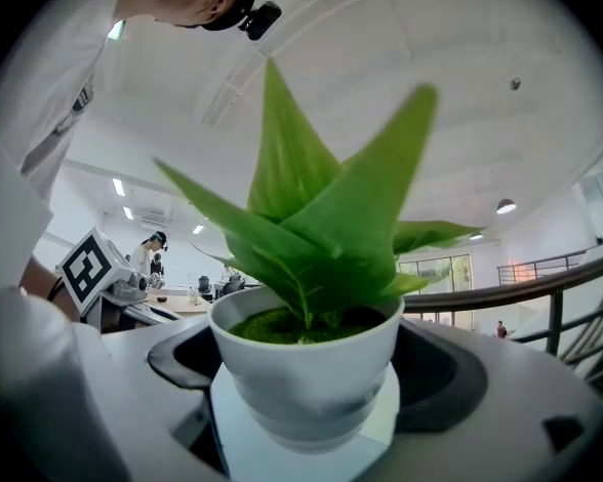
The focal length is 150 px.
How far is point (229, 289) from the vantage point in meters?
1.305

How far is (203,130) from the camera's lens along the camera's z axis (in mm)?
1880

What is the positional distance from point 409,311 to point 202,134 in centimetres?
307.7

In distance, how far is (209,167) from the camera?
2006 millimetres

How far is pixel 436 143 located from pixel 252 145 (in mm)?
3646

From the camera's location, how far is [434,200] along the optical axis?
379.1 centimetres

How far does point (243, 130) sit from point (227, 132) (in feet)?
0.941

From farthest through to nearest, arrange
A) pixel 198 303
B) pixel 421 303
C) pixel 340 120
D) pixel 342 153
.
pixel 342 153 → pixel 340 120 → pixel 198 303 → pixel 421 303

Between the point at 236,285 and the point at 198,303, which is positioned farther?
the point at 198,303

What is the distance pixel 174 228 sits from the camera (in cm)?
534.0

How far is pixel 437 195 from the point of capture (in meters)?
3.558

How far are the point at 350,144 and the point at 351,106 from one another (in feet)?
2.700

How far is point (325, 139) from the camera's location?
8.604 ft

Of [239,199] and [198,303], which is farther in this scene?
[239,199]

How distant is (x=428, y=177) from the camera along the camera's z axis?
10.159 feet

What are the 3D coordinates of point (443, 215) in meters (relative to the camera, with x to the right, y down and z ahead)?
(5.169, -0.935, 4.368)

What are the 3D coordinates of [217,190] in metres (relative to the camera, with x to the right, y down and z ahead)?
(-1.260, -0.765, 2.114)

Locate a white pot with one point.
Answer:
(307,379)
